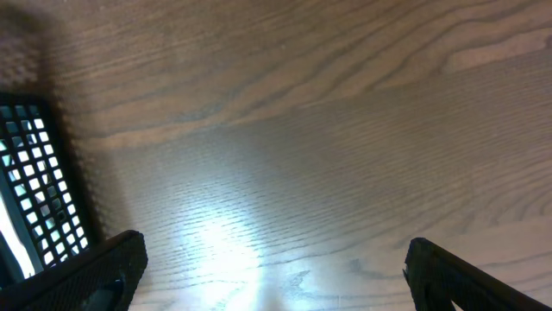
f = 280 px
> how far ahead of the gripper tips is the black basket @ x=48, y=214 along its axis
Give it in mm.
123 mm.
> Tell me whether the black basket sits left of the fingers. True or false?
True.
